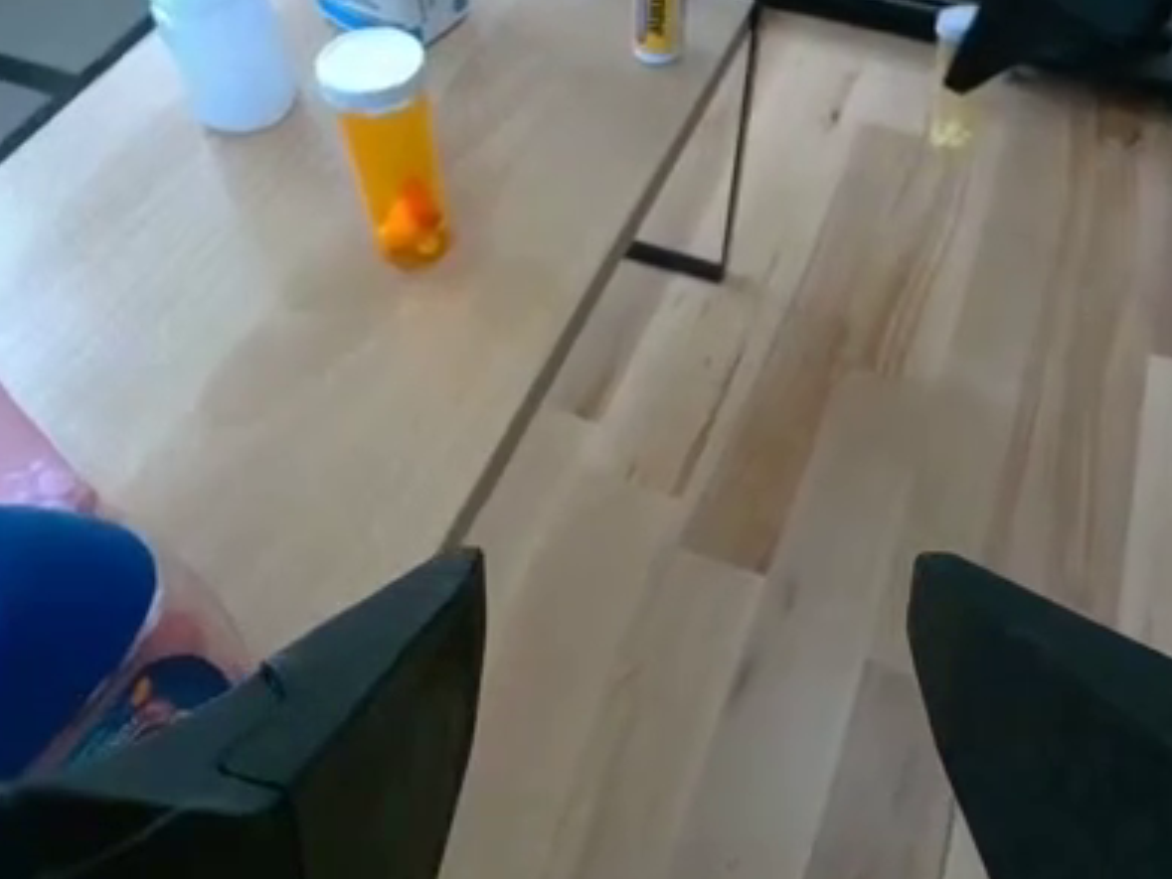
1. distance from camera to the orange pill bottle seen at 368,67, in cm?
23 cm
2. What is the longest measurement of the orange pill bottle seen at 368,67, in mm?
64 mm
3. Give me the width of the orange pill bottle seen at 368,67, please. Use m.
0.02 m
